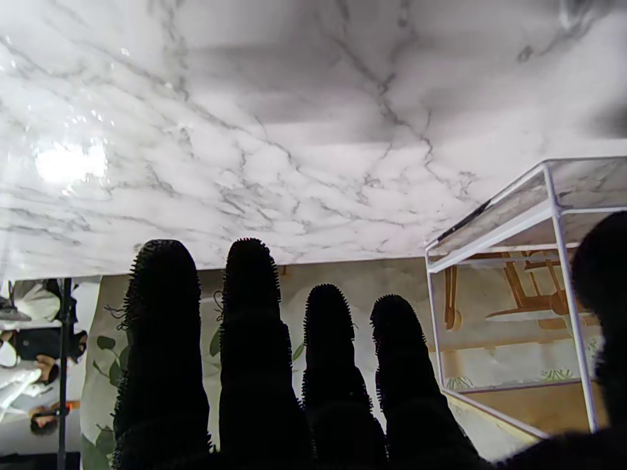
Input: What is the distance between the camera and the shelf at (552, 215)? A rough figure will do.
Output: 0.20 meters
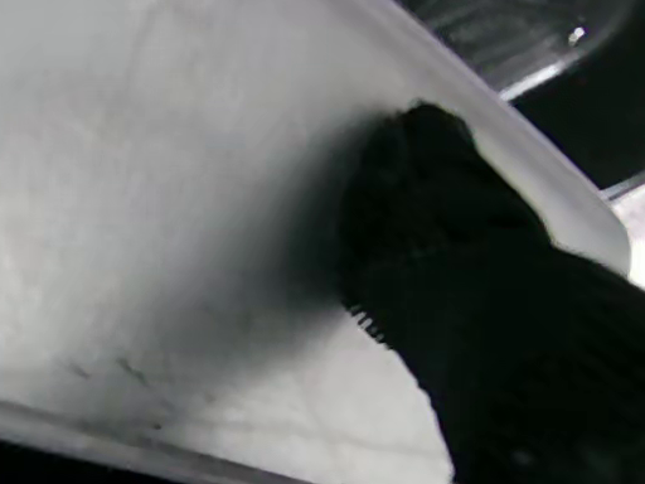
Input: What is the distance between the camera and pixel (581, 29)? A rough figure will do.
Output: 0.28 meters
